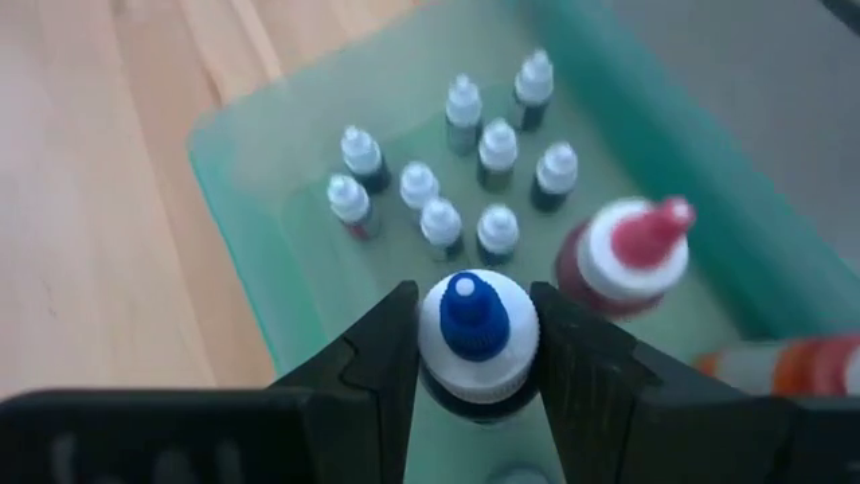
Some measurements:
Which way should you move, and how far in each direction, so you point directly at the bottle at pixel x=622, y=257? Use a full sentence.
Depth aside, aligning with the bottle at pixel x=622, y=257 needs a move of 42 millimeters right and 10 millimeters up.
the blue cap at pixel x=473, y=313 less than 17 millimeters from the end effector fingertips
No
Distance from the jaw tips to the bottle at pixel x=622, y=257 along the approach axis? Use a full sentence.
Counting only the direction the gripper points, the bottle at pixel x=622, y=257 is ahead of the jaw tips by 13 millimeters.
